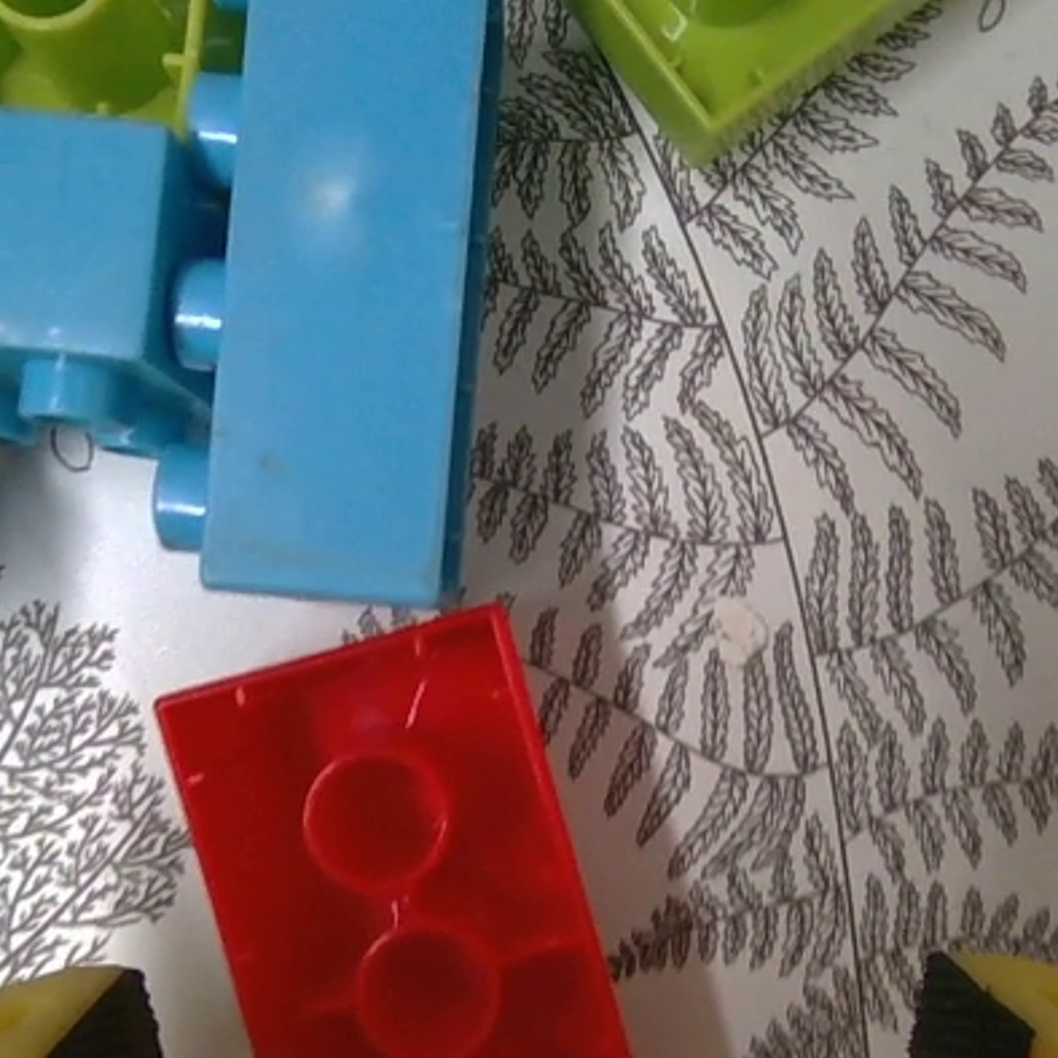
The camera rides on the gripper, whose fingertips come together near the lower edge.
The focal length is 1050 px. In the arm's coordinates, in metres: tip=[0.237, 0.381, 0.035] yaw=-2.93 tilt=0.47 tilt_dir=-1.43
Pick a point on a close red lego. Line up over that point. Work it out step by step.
Close red lego: at (382, 839)
Spot straight below the gripper: (536, 1005)
Gap right in the image: about -0.013 m
Gap up in the image: about 0.016 m
Image right, in the arm's axes = (cos(yaw), sin(yaw)) = (cos(-2.93), sin(-2.93)) = (-0.978, -0.210)
Image up, in the arm's axes = (-sin(yaw), cos(yaw)) = (0.210, -0.978)
Move = gap right * image right + gap up * image up = -0.013 * (-0.978, -0.210) + 0.016 * (0.210, -0.978) = (0.016, -0.013) m
Target = tip + move = (0.237, 0.381) + (0.016, -0.013) = (0.253, 0.368) m
Distance to move = sqrt(0.016^2 + (-0.013)^2) = 0.021 m
Lined up before the move (within 0.02 m)? 0.021 >= 0.02, so no
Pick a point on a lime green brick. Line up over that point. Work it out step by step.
Lime green brick: at (715, 46)
Spot straight below the gripper: (536, 1005)
Gap right in the image: about 0.021 m
Gap up in the image: about 0.094 m
Image right, in the arm's axes = (cos(yaw), sin(yaw)) = (cos(-2.93), sin(-2.93)) = (-0.978, -0.210)
Image up, in the arm's axes = (-sin(yaw), cos(yaw)) = (0.210, -0.978)
Move = gap right * image right + gap up * image up = 0.021 * (-0.978, -0.210) + 0.094 * (0.210, -0.978) = (-0.001, -0.096) m
Target = tip + move = (0.237, 0.381) + (-0.001, -0.096) = (0.236, 0.285) m
Distance to move = sqrt((-0.001)^2 + (-0.096)^2) = 0.096 m
Lined up before the move (within 0.02 m)? 0.096 >= 0.02, so no
